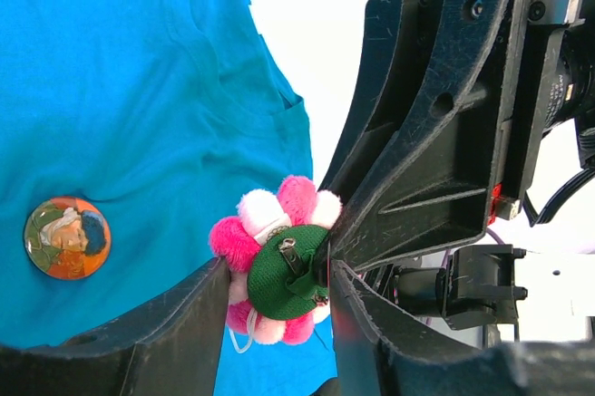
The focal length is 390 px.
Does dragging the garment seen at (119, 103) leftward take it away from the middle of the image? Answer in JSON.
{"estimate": "yes"}

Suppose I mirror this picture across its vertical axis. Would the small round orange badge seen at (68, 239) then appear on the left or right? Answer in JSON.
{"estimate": "right"}

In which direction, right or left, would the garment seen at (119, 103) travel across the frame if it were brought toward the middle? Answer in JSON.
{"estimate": "right"}

